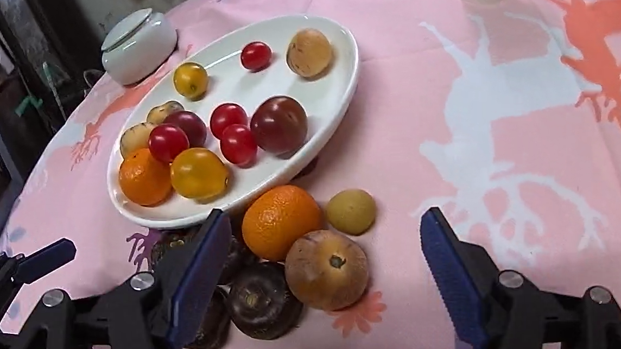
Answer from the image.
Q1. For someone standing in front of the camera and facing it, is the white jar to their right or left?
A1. Right.

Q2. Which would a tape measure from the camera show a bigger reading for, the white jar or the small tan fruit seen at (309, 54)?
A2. The white jar.

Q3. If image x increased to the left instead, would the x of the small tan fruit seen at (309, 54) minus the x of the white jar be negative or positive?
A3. Negative.

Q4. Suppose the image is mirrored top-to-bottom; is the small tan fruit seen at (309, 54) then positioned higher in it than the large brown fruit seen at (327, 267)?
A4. No.

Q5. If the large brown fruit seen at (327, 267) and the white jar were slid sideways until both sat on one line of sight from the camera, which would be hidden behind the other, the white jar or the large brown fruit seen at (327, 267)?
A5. The white jar.

